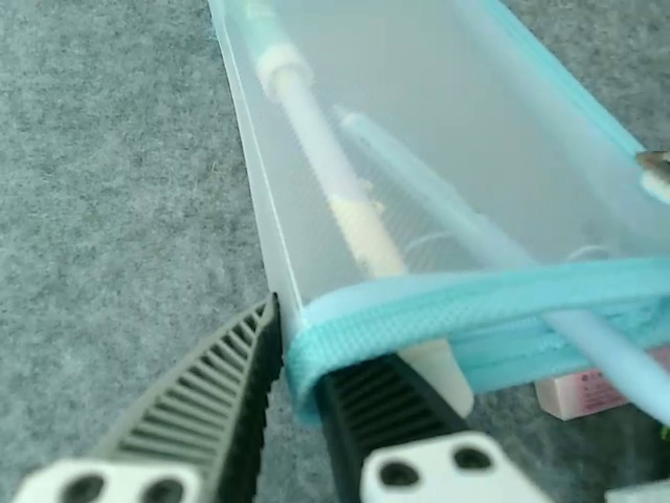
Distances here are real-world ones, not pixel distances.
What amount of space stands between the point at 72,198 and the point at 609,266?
0.176 meters

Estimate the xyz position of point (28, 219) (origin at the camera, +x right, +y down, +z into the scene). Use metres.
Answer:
(-0.107, -0.011, 0.172)

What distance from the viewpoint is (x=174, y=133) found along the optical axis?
190 mm

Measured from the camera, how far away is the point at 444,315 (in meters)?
0.109

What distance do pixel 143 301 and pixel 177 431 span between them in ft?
0.300

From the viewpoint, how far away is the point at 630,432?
161mm

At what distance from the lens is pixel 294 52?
0.204 metres

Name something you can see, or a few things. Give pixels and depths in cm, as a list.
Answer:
- white pen (315,137): 17.9 cm

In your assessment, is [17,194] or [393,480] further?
[17,194]

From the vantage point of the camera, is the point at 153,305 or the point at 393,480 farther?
the point at 153,305

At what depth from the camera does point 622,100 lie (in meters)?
0.207

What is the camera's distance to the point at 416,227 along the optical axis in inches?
6.69

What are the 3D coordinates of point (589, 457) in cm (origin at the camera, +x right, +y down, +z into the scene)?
(8.6, 6.8, 15.7)

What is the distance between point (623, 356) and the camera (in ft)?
0.407

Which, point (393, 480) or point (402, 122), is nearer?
point (393, 480)

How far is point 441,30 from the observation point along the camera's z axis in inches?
8.91

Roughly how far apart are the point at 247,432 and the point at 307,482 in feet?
0.210

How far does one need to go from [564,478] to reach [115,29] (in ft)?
0.791
